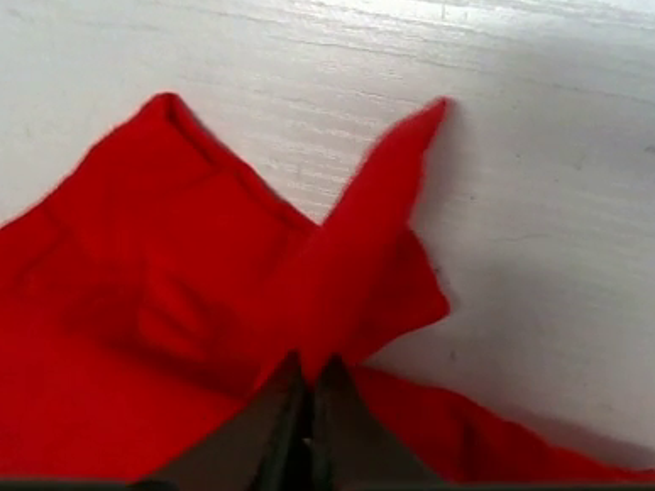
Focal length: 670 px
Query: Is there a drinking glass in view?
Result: No, there is no drinking glass in view.
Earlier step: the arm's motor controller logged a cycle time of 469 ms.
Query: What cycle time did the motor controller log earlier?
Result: The motor controller logged a cycle time of 469 ms.
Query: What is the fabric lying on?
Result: The red fabric is lying on a white surface with a faint wood-like grain.
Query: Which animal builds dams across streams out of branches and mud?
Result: Beavers build dams out of branches and mud.
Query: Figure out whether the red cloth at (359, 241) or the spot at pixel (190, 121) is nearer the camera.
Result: the red cloth at (359, 241)
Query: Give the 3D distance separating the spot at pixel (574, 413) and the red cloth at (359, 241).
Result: around 7.5 centimetres
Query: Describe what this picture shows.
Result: A dark gripper at the bottom edge is at a crumpled red cloth, part of which sticks up in a point, on a whitish surface.
